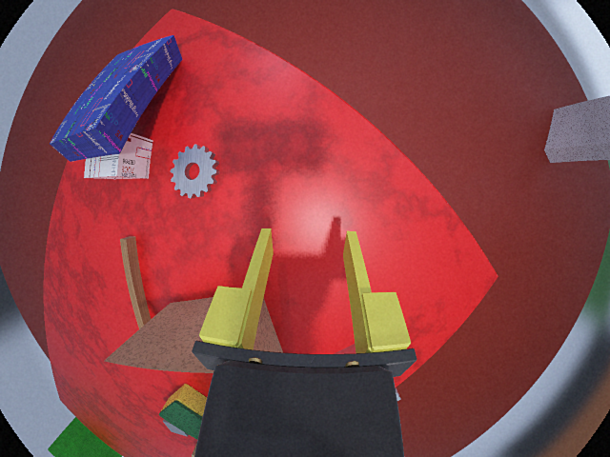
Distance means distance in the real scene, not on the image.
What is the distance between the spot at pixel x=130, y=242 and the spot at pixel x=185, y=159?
approx. 10 cm
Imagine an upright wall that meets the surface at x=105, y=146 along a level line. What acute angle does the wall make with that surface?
approx. 26 deg
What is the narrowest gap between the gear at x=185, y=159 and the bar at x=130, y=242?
approx. 7 cm
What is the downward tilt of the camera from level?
approx. 82 deg
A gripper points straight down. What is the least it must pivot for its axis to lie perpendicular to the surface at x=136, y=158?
approx. 90 deg
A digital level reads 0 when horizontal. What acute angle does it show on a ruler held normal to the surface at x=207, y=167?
approx. 89 deg
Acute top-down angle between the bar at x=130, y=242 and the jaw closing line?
approx. 89 deg
